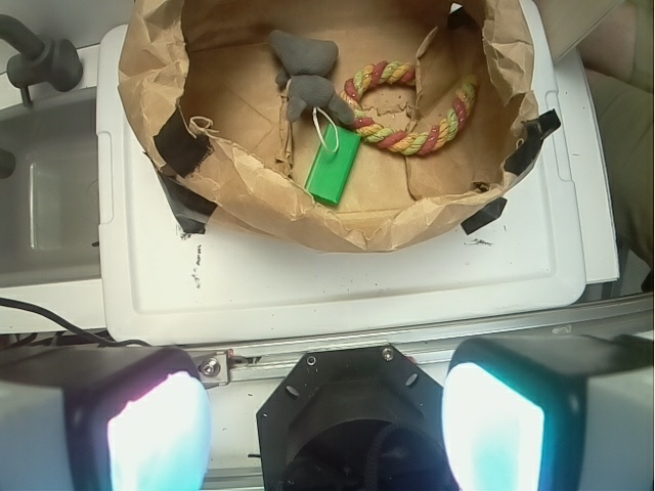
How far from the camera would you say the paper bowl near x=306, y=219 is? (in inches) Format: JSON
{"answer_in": 6.3}
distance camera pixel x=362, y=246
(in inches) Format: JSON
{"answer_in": 6.2}
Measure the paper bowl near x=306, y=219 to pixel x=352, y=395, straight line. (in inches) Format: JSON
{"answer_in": 5.3}
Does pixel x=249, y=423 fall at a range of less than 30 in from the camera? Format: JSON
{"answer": true}
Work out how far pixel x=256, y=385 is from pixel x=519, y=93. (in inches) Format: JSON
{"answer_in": 11.4}
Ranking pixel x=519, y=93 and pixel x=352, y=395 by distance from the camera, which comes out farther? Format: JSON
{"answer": "pixel x=352, y=395"}
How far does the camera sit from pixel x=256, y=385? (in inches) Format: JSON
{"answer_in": 11.6}
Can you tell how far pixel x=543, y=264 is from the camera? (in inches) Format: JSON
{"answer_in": 10.8}
